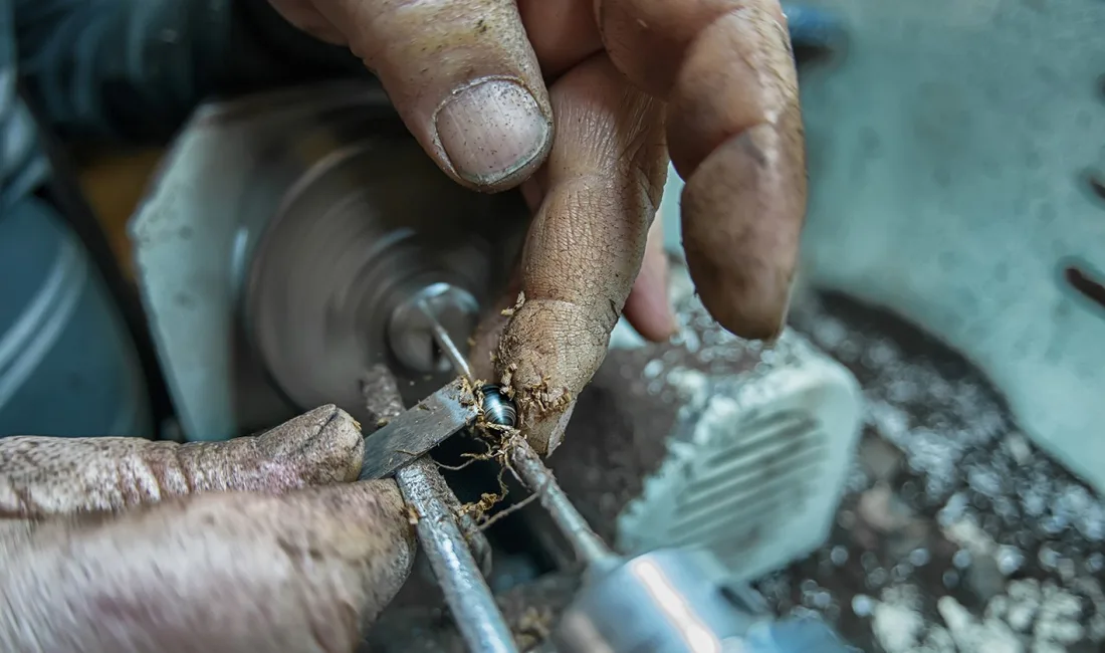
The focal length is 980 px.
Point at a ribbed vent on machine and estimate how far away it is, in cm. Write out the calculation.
Location: (748, 483)
Opposite edges: (670, 545), (818, 423)
Size in the image = √((818 − 670)² + (545 − 423)²) = 192 px
True size ≈ 3.5 cm
Depth = focal length × true size / size in the image = 980 × 3.5 / 192 = 17.9 cm
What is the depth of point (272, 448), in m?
0.106
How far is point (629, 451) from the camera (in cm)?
17.1
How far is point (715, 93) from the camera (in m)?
0.110
